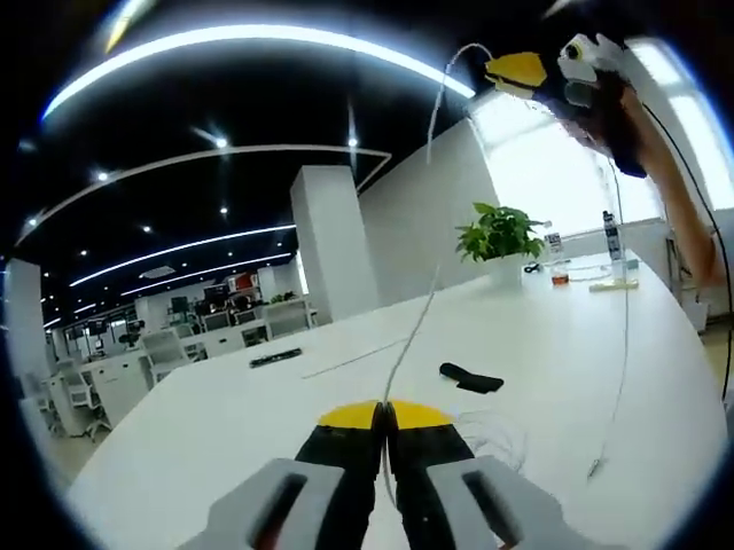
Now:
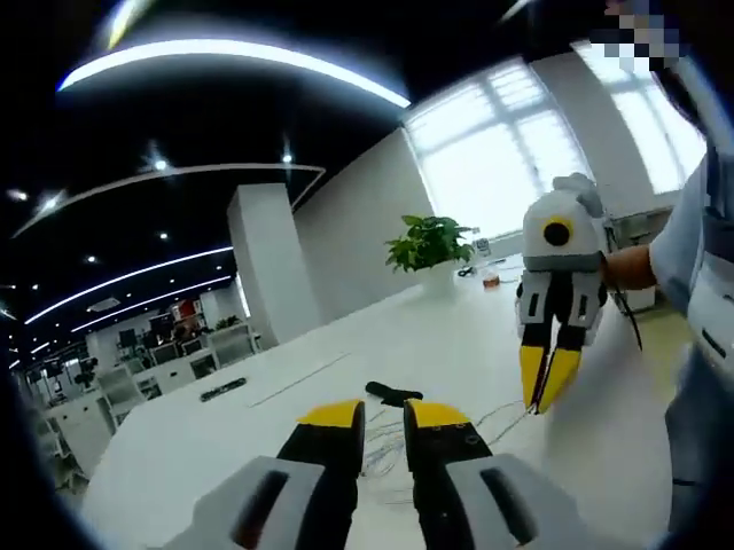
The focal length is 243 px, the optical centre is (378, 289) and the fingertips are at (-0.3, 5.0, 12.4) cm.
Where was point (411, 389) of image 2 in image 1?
[490, 374]
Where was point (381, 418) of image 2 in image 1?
[463, 404]
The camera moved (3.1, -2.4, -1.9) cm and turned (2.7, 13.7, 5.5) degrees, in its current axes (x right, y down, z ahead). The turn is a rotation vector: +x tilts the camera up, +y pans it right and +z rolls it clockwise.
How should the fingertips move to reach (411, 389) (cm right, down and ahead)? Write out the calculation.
Same point in image 1: (490, 374)
Lens distortion: too large to triangulate
Depth by eye: about 30.4 cm
Right of the camera: about 4.3 cm
Down from the camera: about 13.4 cm
From the fingertips = (right, down, depth) - fingertips = (4.3, 13.4, 30.4) - (-0.3, 5.0, 12.4) = (4.6, 8.4, 18.0) cm
Would closing now pinch that exact spot? no
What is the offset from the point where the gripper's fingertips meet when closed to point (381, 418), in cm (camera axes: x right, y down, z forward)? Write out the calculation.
Same point in image 1: (463, 404)
Lens distortion: too large to triangulate
Depth by eye: about 24.2 cm
Right of the camera: about 0.3 cm
Down from the camera: about 14.4 cm
From the fingertips = (right, down, depth) - fingertips = (0.3, 14.4, 24.2) - (-0.3, 5.0, 12.4) = (0.6, 9.4, 11.8) cm
Would closing now pinch that exact spot? no
